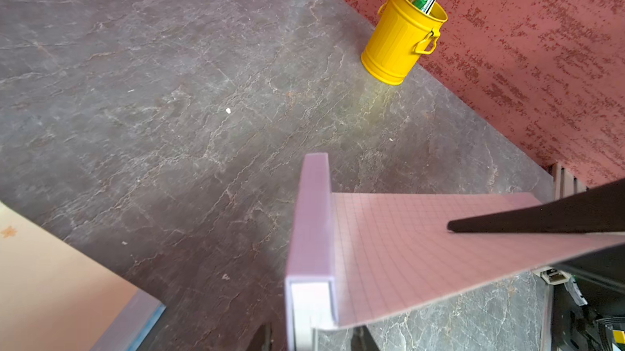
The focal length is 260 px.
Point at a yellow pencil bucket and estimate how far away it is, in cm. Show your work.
Position in the image: (407, 32)
Edges: (375, 28), (432, 51)
Size in pixels = √((432 − 375)² + (51 − 28)²) = 61 px
Actual size ≈ 10.4 cm
Distance = focal length × actual size ÷ size in pixels = 260 × 10.4 ÷ 61 = 44.3 cm
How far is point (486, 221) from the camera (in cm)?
10.7
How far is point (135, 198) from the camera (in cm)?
22.2
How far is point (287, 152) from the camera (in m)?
0.307
